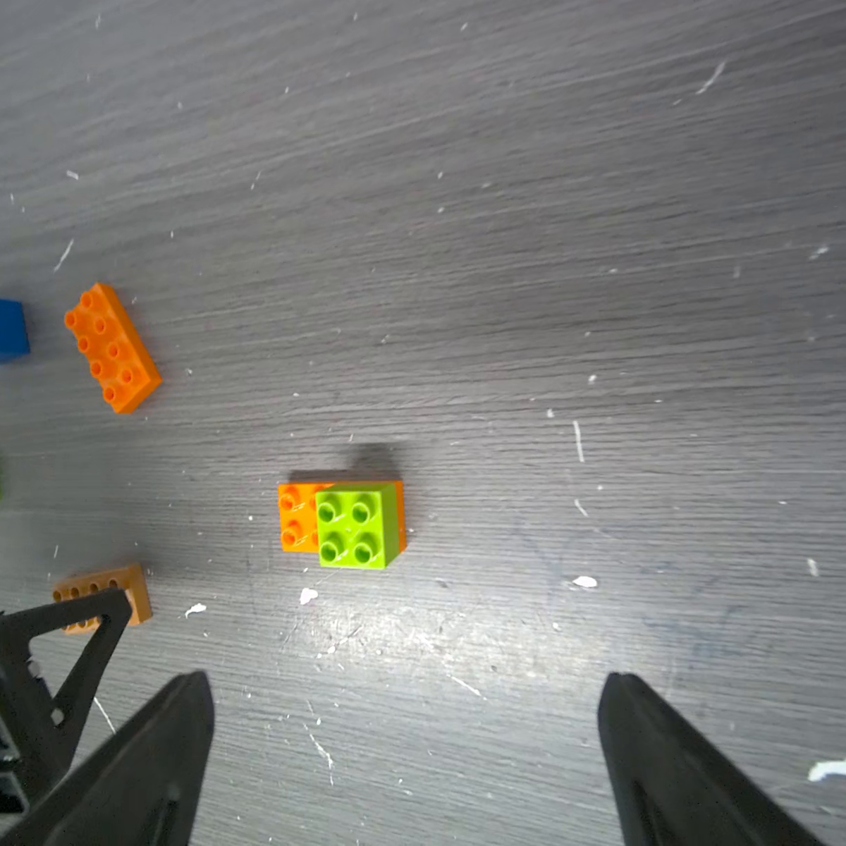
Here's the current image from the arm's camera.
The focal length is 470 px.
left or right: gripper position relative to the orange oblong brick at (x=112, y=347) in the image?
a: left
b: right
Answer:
b
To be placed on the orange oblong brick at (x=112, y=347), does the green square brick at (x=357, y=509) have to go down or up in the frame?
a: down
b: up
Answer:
b
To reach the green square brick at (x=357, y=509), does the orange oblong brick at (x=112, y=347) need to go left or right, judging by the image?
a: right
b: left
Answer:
a
